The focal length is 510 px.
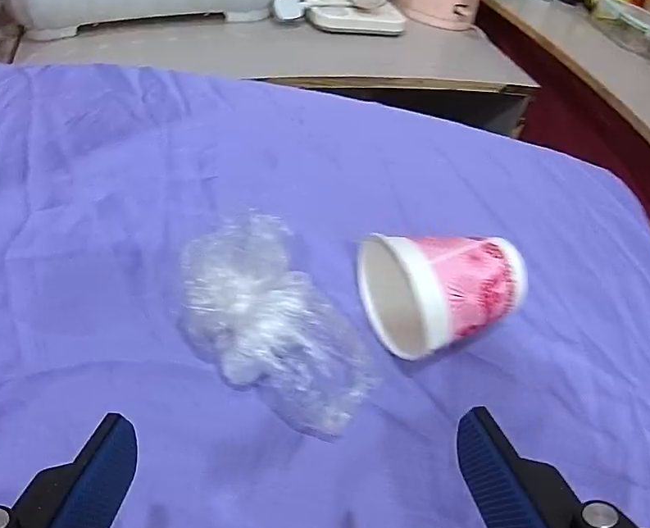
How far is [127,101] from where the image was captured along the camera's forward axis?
15.24 inches

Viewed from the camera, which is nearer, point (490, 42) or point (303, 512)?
point (303, 512)

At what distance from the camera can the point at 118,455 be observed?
0.10 metres

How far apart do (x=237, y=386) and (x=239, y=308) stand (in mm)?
44

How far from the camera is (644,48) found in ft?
2.42

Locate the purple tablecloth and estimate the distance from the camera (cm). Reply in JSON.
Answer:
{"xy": [47, 206], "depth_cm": 30.1}

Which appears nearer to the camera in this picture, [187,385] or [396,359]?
[187,385]

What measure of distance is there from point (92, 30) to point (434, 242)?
0.52 meters

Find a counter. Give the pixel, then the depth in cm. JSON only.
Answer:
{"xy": [260, 50], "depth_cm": 56.0}

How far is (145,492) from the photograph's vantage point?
0.21 m

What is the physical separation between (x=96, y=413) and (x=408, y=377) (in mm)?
169

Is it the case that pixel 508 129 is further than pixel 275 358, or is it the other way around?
pixel 508 129

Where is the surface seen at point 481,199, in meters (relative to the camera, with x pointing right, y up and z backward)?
(0.128, 0.053, -0.395)

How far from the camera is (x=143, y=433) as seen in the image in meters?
0.22

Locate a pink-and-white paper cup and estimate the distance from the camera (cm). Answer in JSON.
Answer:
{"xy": [444, 293], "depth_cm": 25.9}

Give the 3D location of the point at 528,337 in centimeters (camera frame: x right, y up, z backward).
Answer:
(13.5, -4.8, -31.3)

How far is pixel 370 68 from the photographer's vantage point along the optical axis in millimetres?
576

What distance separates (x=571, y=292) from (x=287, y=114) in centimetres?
26.9

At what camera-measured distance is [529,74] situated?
73.9 cm

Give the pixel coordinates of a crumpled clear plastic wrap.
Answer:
(268,333)

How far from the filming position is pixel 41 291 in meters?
0.26
